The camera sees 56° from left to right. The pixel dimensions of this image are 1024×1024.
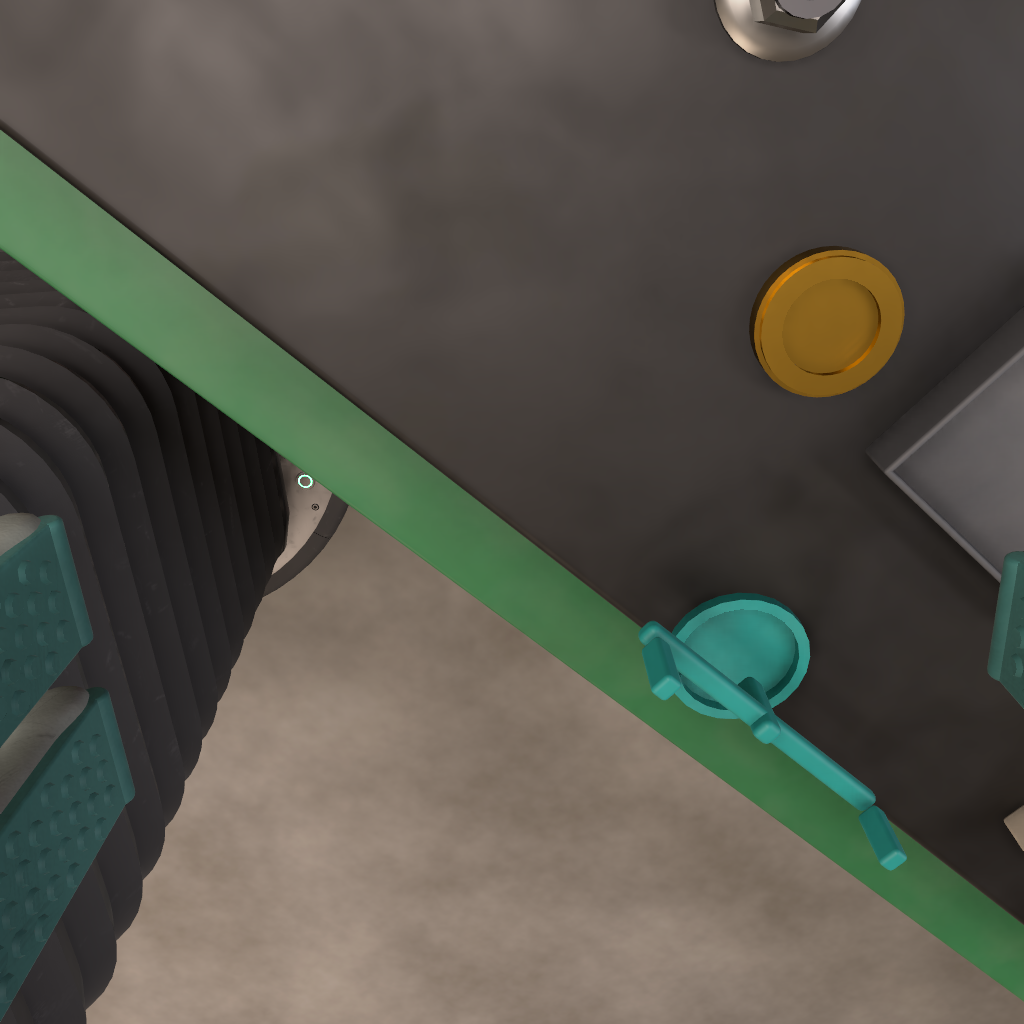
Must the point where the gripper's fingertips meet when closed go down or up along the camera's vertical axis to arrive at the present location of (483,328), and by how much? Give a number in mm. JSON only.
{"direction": "up", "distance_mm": 89}

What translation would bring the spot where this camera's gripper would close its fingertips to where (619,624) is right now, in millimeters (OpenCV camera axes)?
(51, 41, 370)

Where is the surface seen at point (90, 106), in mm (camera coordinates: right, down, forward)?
(-149, -143, 342)

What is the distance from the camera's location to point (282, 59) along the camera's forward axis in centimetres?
33.7

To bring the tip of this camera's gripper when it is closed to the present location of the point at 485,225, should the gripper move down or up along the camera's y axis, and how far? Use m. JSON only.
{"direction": "up", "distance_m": 0.124}

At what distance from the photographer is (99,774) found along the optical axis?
13.0 centimetres

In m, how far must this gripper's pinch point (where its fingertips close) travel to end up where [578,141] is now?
0.267

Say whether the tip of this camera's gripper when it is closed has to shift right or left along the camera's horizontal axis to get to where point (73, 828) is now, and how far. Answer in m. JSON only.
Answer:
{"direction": "left", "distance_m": 0.060}

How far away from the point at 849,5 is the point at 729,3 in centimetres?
4.1

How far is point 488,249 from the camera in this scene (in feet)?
1.206

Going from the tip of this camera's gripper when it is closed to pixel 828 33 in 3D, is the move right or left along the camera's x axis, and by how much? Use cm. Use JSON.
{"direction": "right", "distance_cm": 10.4}

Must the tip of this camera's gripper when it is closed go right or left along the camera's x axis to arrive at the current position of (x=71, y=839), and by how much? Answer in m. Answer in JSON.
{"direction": "left", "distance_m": 0.059}

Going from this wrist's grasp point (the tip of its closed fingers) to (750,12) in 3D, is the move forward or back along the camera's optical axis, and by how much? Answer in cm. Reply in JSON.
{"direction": "forward", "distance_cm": 19.7}

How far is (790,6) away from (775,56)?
0.028 metres

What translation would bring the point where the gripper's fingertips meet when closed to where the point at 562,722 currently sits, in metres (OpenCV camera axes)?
(0.075, 0.314, 1.394)

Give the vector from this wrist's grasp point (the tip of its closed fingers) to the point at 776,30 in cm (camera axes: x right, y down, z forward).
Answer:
(8.6, -18.1, 20.0)

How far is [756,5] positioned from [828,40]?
32 millimetres

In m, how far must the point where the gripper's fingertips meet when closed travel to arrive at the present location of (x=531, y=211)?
0.264

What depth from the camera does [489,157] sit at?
35.3 cm

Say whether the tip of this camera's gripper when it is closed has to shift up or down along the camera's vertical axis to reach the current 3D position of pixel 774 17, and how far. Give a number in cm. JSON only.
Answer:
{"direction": "up", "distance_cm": 17.8}
